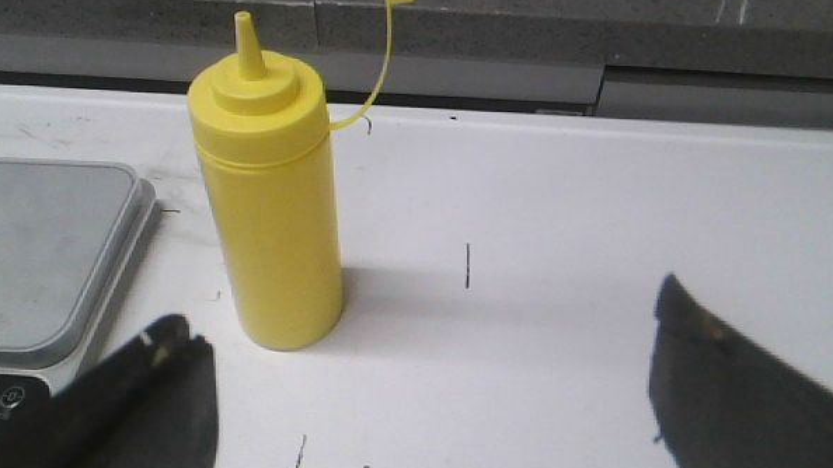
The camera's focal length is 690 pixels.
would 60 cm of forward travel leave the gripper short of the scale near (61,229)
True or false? False.
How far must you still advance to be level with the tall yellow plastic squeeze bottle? 18.5 cm.
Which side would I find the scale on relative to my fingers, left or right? Left.
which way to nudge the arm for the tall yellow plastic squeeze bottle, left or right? Left.
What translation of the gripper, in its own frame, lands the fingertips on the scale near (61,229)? 21.4 cm left, 10.6 cm down, 27.4 cm forward.
